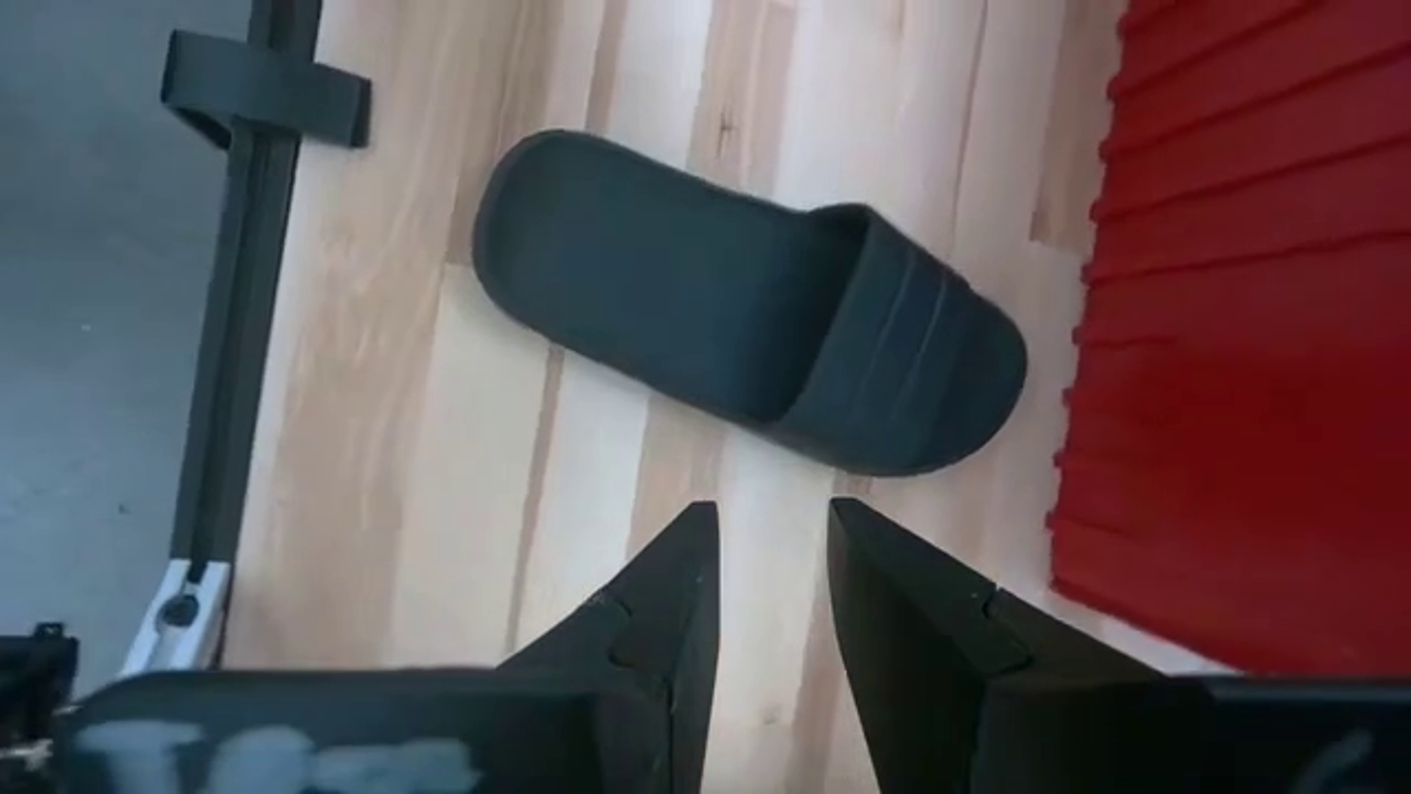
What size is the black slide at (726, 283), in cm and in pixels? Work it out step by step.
Real size ≈ 23.8 cm
Opposite edges: (489, 183), (1013, 405)
Size in pixels = √((1013 - 489)² + (405 - 183)²) = 569 px
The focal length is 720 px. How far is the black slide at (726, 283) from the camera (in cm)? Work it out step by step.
Distance = focal length · real size / size in pixels = 720 · 23.8 / 569 = 30.1 cm
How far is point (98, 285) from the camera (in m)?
0.923
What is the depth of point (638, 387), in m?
0.298
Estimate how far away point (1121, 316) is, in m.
0.341
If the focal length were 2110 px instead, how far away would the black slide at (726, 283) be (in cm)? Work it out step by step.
Distance = focal length · real size / size in pixels = 2110 · 23.8 / 569 = 88.3 cm
